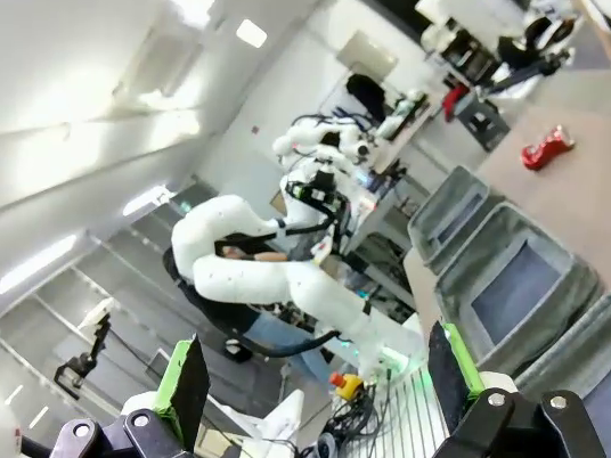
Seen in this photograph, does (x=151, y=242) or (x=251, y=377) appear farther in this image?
(x=151, y=242)

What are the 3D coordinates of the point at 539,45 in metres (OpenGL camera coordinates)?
(1.037, 0.816, -1.514)

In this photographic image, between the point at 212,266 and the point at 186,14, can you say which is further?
the point at 186,14

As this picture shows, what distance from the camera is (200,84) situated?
453.6 cm

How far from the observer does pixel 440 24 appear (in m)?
5.08

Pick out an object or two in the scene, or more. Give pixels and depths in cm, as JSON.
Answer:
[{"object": "red can", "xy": [547, 147], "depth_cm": 76.5}]

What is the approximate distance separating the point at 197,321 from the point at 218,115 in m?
3.11

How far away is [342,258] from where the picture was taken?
2.72m

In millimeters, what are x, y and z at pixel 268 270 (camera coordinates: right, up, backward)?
(-93, -105, -1045)

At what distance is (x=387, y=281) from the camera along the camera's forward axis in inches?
106.14

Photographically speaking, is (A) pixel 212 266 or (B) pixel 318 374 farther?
(B) pixel 318 374

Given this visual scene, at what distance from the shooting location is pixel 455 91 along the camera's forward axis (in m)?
5.66

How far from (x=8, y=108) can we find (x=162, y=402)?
2.44 m

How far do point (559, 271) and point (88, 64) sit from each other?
2759 mm

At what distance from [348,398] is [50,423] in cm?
253.1

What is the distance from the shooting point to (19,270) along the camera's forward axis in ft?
9.56

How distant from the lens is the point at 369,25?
603.9cm

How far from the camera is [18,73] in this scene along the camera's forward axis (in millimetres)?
1718
